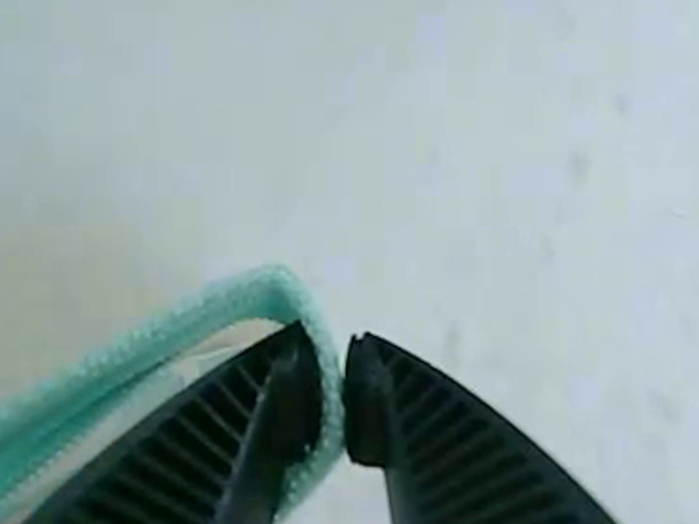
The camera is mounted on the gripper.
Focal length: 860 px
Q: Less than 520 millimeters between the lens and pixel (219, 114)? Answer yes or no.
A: yes
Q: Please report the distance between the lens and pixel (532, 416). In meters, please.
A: 0.319 meters
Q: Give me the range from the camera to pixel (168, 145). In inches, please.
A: 13.7 inches
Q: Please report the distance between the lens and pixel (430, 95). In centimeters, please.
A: 34.7 centimeters
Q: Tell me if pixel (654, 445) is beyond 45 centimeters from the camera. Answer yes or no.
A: no
